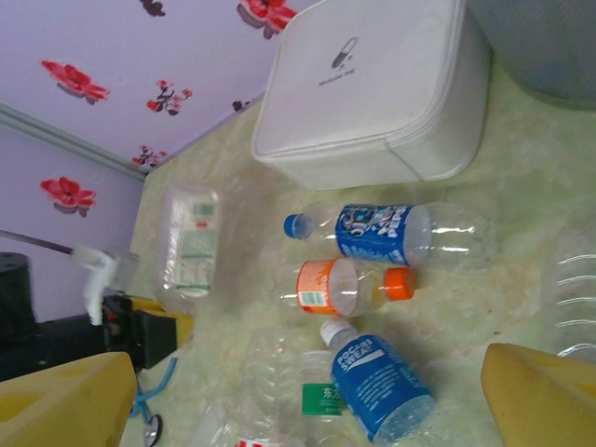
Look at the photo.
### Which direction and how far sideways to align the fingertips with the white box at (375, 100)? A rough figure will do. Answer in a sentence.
My estimate is 7 cm to the right.

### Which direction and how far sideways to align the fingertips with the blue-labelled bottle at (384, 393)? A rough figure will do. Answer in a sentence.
My estimate is 6 cm to the right.

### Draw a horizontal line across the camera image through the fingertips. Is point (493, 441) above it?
No.

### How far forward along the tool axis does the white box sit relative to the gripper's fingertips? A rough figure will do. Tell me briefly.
29 cm or so.

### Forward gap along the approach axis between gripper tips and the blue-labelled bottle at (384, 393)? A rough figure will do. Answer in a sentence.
The blue-labelled bottle at (384, 393) is 13 cm ahead.

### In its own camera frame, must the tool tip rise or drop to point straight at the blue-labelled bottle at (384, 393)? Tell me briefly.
In the picture, down.

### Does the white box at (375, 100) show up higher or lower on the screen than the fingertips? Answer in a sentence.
In the photo, the white box at (375, 100) appears higher than the fingertips.

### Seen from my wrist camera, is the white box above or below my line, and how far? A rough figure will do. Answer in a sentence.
That's 4 cm up, gripper frame.

